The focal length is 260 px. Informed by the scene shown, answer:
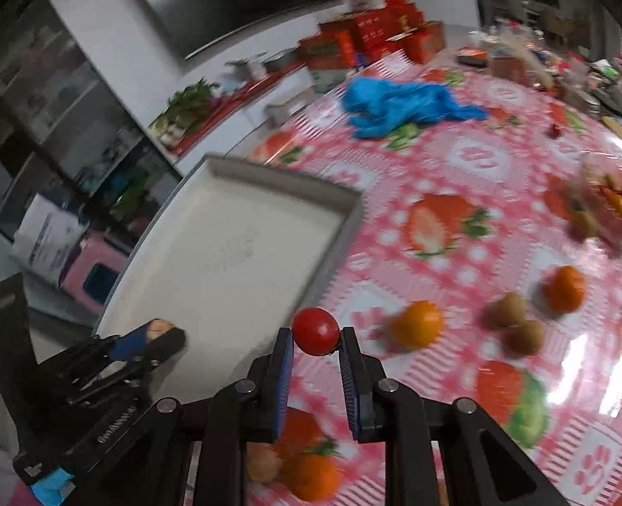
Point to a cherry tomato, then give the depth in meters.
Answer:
[316, 331], 0.111 meters

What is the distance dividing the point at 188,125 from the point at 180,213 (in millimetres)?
1449

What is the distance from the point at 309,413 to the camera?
0.17 m

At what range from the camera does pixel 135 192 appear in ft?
3.93

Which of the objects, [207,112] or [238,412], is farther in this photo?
[207,112]

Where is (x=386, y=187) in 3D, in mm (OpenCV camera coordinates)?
(80, -71, 266)

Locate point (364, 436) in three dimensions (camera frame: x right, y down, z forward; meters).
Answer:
(0.015, 0.053, 0.061)

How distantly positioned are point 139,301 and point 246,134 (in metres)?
1.52

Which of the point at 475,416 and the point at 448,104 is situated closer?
the point at 475,416

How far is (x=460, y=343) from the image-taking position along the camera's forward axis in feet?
0.53

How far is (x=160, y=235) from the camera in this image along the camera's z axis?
269 millimetres

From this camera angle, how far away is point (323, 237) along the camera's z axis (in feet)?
0.79

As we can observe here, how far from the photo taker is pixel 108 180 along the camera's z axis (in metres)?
1.04

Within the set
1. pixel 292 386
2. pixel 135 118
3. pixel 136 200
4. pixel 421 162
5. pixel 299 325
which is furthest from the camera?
pixel 136 200

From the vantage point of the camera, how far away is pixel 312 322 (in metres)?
0.11

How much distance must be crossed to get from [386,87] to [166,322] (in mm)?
443

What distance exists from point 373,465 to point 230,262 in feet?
0.71

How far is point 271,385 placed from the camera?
0.261 feet
